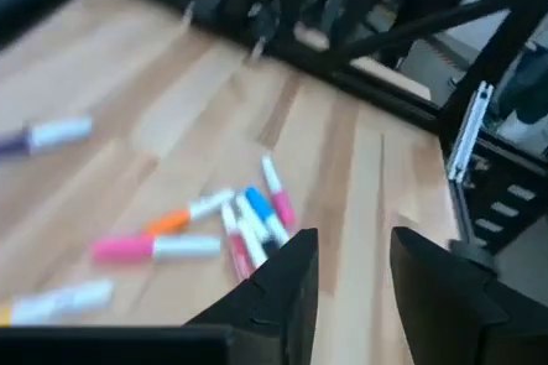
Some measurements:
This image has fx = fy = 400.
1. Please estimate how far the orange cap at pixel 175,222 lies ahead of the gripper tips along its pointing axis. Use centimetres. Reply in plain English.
The along-axis distance from the fingertips to the orange cap at pixel 175,222 works out to 17 centimetres.
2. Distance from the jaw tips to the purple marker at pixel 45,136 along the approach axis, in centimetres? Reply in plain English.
The fingertips would draw even with the purple marker at pixel 45,136 after a forward move of 20 centimetres.
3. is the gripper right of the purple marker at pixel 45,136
Yes.
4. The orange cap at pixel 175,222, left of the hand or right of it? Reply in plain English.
The orange cap at pixel 175,222 lies to the gripper's left.
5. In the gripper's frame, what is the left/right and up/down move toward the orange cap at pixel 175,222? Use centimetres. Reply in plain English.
The sideways and vertical offset from the gripper's axis to the orange cap at pixel 175,222 is 12 centimetres to the left and 8 centimetres down.
